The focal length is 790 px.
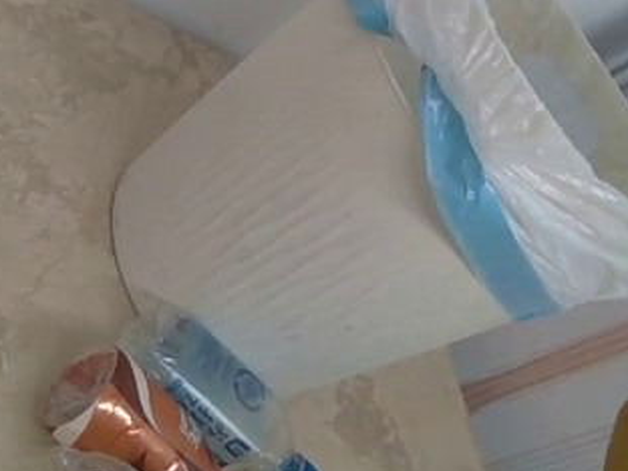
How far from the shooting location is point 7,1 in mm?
570

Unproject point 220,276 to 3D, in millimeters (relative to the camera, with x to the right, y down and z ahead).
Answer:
(-59, 25, 492)

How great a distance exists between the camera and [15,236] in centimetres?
48.0

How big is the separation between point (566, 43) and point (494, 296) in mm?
247

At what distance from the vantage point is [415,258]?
0.436 meters

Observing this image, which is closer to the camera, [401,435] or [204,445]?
[204,445]

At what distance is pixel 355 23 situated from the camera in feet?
1.393

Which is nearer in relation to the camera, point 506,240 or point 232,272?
point 506,240

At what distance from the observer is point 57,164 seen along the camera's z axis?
0.537 m

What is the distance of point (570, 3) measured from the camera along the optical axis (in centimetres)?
86.8

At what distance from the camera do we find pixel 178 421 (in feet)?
1.452

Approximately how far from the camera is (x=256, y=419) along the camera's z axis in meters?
0.502

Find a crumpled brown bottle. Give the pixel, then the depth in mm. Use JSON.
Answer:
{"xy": [141, 419], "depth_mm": 418}

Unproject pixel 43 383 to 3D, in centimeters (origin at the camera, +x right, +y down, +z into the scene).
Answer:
(-15.8, 8.6, 45.0)

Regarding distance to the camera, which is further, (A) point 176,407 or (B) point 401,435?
(B) point 401,435

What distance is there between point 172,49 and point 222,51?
3.46 inches

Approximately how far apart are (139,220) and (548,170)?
0.895 feet

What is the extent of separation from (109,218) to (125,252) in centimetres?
3.5
